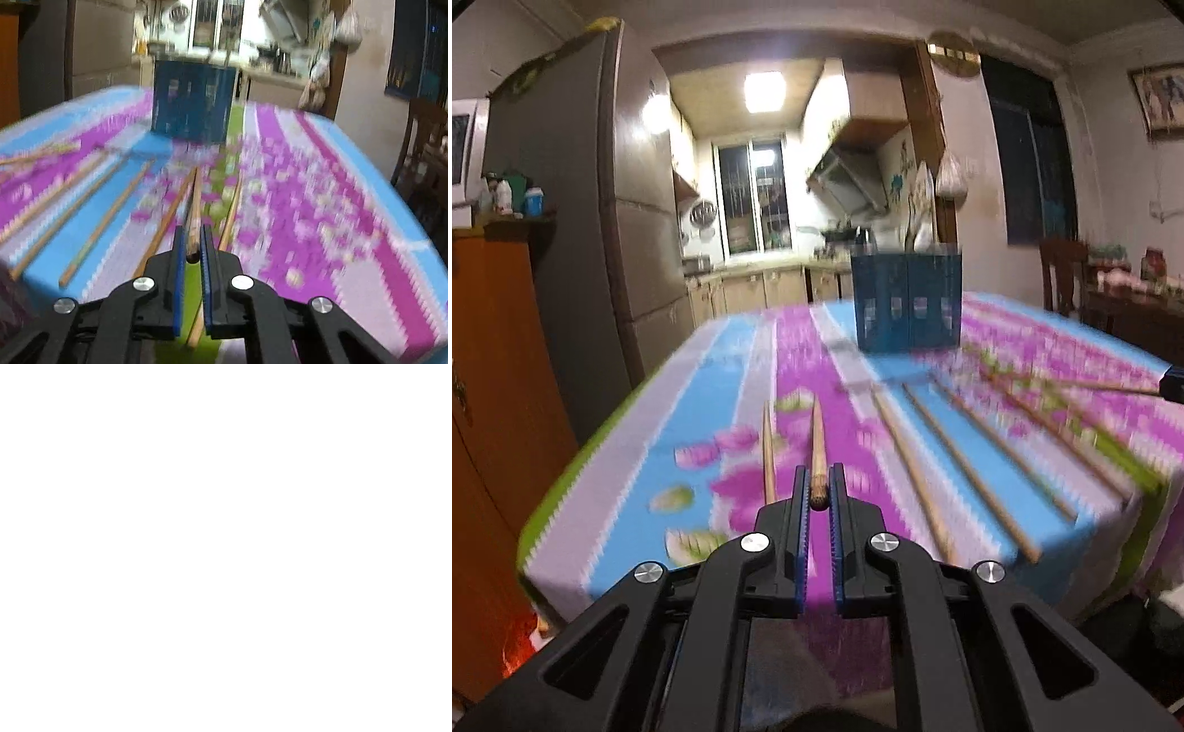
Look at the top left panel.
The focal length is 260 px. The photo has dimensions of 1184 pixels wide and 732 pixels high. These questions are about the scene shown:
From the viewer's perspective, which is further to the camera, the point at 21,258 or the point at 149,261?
the point at 21,258

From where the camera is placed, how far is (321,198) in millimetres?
333

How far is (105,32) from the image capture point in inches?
37.94

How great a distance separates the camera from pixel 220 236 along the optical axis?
0.240m

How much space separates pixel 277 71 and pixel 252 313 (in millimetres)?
2243

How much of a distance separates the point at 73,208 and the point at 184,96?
25.4 centimetres

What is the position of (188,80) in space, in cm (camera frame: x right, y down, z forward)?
(-5.4, -16.3, 38.2)

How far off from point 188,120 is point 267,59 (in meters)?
2.077

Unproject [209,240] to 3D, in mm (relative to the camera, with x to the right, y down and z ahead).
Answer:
(-6, 26, 110)

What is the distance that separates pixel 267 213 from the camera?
28.6cm

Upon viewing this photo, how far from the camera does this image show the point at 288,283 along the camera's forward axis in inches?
7.81

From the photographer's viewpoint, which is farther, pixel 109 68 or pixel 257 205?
pixel 109 68

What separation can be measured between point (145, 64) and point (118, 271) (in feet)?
6.392

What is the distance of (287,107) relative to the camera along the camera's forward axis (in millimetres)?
1811

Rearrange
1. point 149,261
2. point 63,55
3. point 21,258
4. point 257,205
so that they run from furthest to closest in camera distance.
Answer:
point 63,55
point 257,205
point 21,258
point 149,261

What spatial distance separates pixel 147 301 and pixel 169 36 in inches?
149.84

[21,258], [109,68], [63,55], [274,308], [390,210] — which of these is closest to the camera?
[274,308]

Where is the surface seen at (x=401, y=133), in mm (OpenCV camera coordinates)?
(1361, -348, 1577)

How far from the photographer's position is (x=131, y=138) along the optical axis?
413 millimetres

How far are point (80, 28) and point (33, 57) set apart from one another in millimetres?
272

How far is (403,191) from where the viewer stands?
62.20 inches

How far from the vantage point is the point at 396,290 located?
0.194 metres

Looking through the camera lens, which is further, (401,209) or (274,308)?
(401,209)
